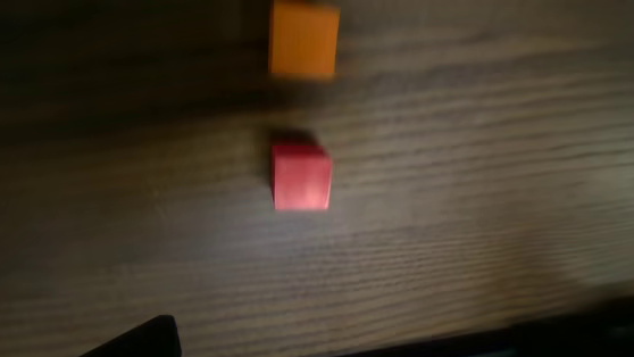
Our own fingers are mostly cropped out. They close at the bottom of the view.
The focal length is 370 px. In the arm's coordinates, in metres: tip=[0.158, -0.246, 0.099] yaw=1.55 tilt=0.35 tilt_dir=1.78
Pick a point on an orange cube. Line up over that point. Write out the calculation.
Orange cube: pixel (303, 38)
Going straight down, the gripper lands at: (293, 196)
Error right in the picture: about 0.005 m
Error up in the picture: about 0.076 m
Picture right, in the arm's axes = (cos(yaw), sin(yaw)) = (cos(1.55), sin(1.55)) = (0.021, 1.000)
Picture up, in the arm's axes = (-sin(yaw), cos(yaw)) = (-1.000, 0.021)
Move = error right * picture right + error up * picture up = 0.005 * (0.021, 1.000) + 0.076 * (-1.000, 0.021) = (-0.076, 0.007) m
Target = tip + move = (0.158, -0.246) + (-0.076, 0.007) = (0.082, -0.239) m
Distance to move = sqrt((-0.076)^2 + 0.007^2) = 0.076 m
Lined up to begin with (within 0.02 m)? 0.076 >= 0.02, so no
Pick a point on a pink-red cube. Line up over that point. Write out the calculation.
Pink-red cube: pixel (300, 175)
Going straight down, the gripper lands at: (293, 196)
Error right in the picture: about 0.001 m
Error up in the picture: about 0.020 m
Picture right, in the arm's axes = (cos(yaw), sin(yaw)) = (cos(1.55), sin(1.55)) = (0.021, 1.000)
Picture up, in the arm's axes = (-sin(yaw), cos(yaw)) = (-1.000, 0.021)
Move = error right * picture right + error up * picture up = 0.001 * (0.021, 1.000) + 0.020 * (-1.000, 0.021) = (-0.020, 0.001) m
Target = tip + move = (0.158, -0.246) + (-0.020, 0.001) = (0.138, -0.245) m
Distance to move = sqrt((-0.020)^2 + 0.001^2) = 0.02002 m
Lined up to begin with (within 0.02 m)? 0.02002 >= 0.02, so no
